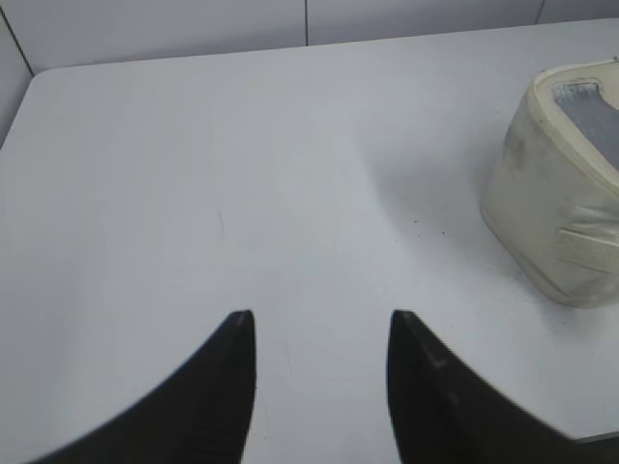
**In this picture, how far from the camera is the spot at (250, 432)? Measure in centimeters.**
about 33.6 cm

**Could you tell me how far apart the spot at (400, 32) and the spot at (564, 188) really are? Measure in centimeters.**
about 50.6 cm

**For this image, determine the depth of the spot at (254, 108). Measure in centimeters.**
about 59.4 cm

**Check which of the spot at (613, 254) and the spot at (164, 86) is farther from the camera.**
the spot at (164, 86)

**Distance of the spot at (400, 32) from the lens? Measure in centimeters.**
about 76.2 cm

